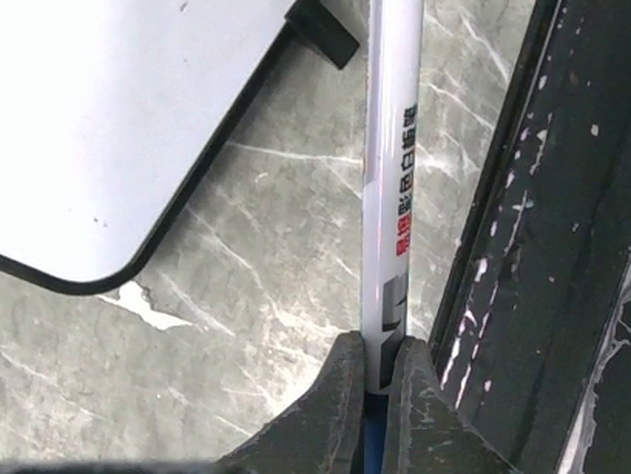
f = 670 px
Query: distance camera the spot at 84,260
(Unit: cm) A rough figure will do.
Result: 27 cm
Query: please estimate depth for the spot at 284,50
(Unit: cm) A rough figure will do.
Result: 26 cm
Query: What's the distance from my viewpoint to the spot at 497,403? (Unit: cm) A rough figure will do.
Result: 28 cm
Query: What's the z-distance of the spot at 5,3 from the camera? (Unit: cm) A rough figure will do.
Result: 23 cm
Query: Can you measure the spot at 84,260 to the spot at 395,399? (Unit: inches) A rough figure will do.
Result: 8 in
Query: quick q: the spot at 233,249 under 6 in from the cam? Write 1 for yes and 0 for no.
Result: 0
